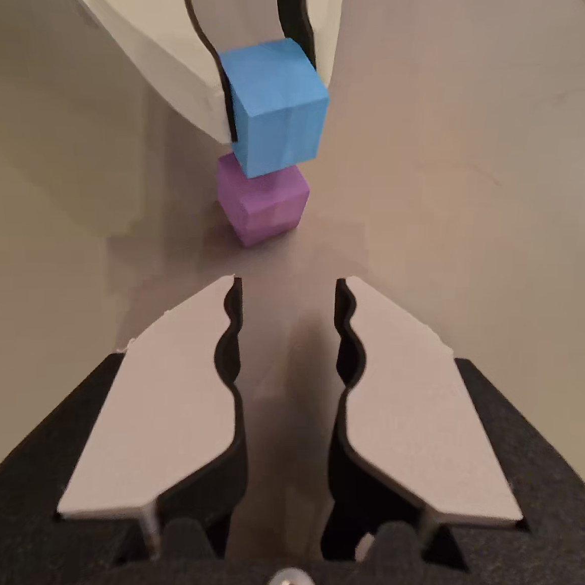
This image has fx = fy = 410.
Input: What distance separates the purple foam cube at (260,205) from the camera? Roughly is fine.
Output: Roughly 142 mm from the viewpoint.
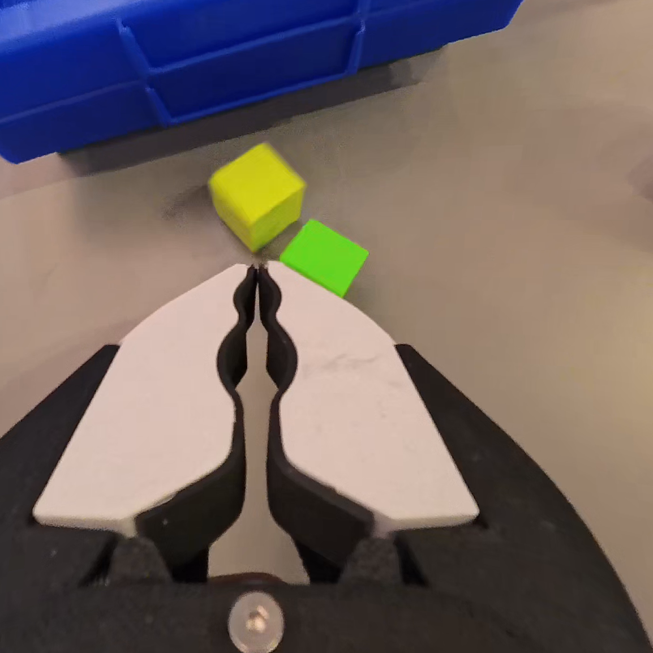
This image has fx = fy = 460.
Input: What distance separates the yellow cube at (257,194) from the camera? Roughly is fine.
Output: Roughly 163 mm from the viewpoint.
